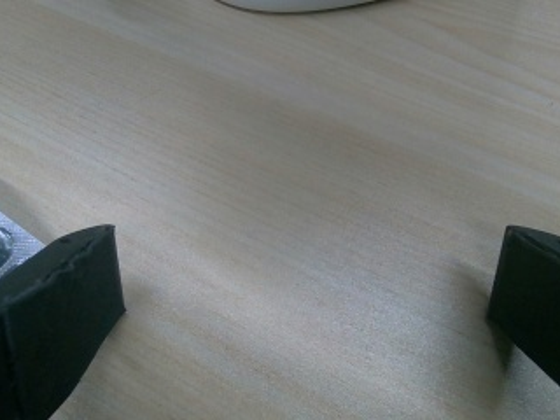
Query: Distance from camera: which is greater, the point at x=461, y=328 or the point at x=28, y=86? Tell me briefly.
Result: Farther: the point at x=28, y=86
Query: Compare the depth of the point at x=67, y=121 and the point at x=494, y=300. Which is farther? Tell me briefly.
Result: Looks like the point at x=67, y=121.
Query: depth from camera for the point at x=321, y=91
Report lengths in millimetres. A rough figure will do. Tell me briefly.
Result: Approximately 133 mm.
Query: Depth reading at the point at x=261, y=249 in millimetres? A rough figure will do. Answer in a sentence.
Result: The camera is 106 mm from the point at x=261, y=249.
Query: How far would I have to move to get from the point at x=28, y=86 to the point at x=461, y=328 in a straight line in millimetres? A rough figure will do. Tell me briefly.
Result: 156 mm or so.
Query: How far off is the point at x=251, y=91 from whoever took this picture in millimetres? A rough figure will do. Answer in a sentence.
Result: I'd say 132 mm.
